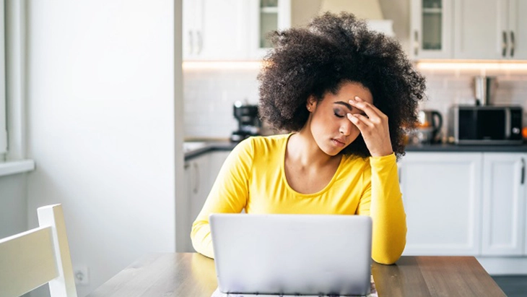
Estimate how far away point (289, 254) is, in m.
1.163
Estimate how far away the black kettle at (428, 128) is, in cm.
451.6
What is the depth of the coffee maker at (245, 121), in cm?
456.2
